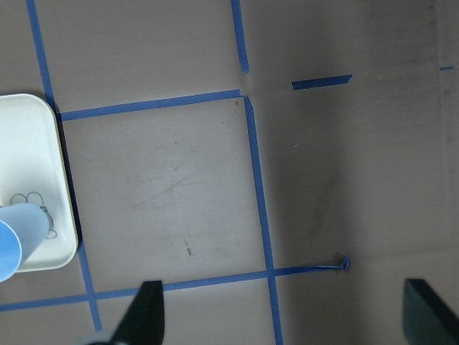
Tell me the distance from the viewpoint to the pale blue IKEA cup. Reply in plain English. -> The distance from the camera to the pale blue IKEA cup is 42.0 centimeters.
Need the left-right offset of the pale blue IKEA cup wrt the fingertips. Reply in plain English. -> The off-center distance of the pale blue IKEA cup from the gripper centerline is 27.1 centimeters to the left.
